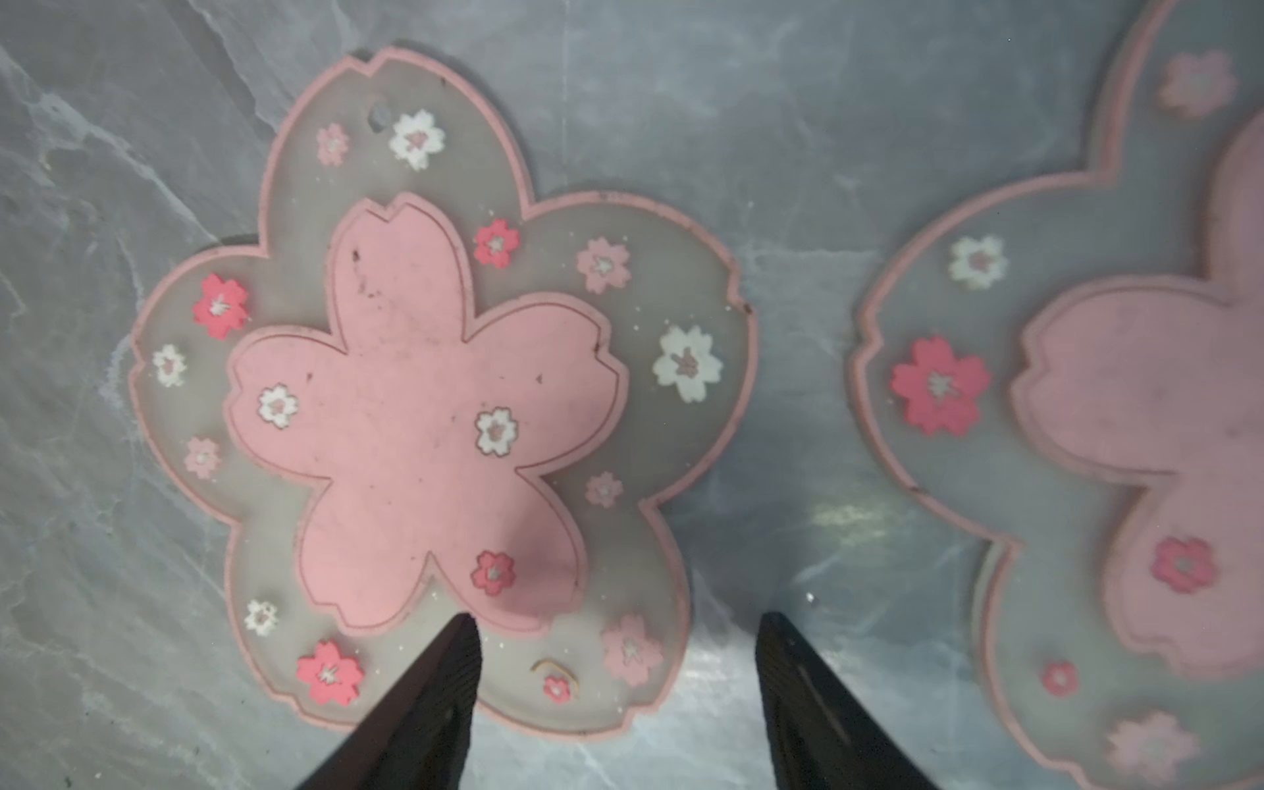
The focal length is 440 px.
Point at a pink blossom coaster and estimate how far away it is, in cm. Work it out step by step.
Position in the image: (436, 388)
Opposite edges: (177, 268), (687, 588)
Apparent span = sqrt((687 - 177)**2 + (588 - 268)**2) = 602 px
Physical span ~ 14.6 cm
Distance from the camera = focal length * physical span / apparent span = 440 * 14.6 / 602 = 10.7 cm
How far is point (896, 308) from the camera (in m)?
0.088
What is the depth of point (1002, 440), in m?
0.088
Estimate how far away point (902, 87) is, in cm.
8.5
